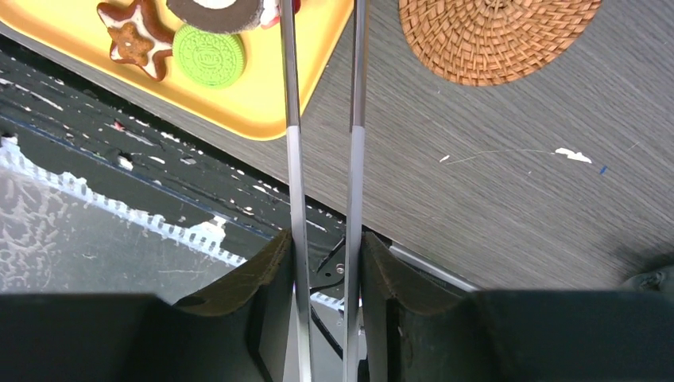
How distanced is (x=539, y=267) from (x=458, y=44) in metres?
0.23

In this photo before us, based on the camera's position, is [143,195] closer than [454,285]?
Yes

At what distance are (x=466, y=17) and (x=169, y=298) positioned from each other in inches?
17.33

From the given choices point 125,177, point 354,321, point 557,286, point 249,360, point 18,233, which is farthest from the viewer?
point 18,233

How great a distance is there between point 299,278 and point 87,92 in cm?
25.0

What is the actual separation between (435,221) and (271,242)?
21.0 cm

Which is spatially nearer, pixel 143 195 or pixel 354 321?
pixel 354 321

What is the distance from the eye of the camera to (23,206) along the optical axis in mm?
355

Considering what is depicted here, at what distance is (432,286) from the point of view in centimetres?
8.6

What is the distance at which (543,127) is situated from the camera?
236 mm

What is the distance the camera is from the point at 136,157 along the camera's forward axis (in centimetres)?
30.0

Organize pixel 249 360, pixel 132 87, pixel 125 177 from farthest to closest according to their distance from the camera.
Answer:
pixel 125 177, pixel 132 87, pixel 249 360

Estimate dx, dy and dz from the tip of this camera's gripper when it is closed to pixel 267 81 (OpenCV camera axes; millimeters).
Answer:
(-42, -96, 87)

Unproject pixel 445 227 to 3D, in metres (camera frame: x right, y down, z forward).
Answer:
(0.100, 0.028, 0.306)

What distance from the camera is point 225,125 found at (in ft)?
0.82

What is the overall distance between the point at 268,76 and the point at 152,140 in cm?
12.7

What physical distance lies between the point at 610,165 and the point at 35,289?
661 millimetres

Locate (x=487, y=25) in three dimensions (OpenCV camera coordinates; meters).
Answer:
(0.089, -0.098, 0.196)

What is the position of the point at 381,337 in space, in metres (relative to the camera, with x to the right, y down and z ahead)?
(0.011, 0.031, 0.074)

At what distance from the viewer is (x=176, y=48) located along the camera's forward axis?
0.21 m

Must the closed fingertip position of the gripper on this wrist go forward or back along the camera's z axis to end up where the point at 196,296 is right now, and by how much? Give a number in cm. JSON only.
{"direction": "back", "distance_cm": 7.2}

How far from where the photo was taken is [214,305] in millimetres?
69

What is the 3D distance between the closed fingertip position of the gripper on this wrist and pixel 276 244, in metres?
0.03

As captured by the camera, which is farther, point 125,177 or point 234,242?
point 234,242

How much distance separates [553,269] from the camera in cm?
32.4

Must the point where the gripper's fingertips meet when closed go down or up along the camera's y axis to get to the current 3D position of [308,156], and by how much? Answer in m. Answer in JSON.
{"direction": "up", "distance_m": 0.049}

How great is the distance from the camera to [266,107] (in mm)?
250
